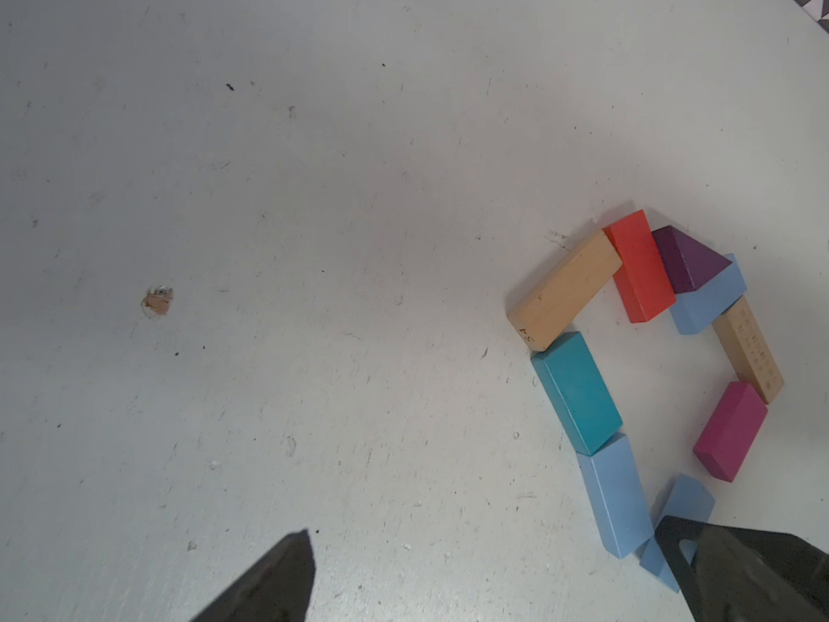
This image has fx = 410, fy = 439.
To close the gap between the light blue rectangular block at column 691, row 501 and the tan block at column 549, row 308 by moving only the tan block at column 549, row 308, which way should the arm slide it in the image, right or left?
right

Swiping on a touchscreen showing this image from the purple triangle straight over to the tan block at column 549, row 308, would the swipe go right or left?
left

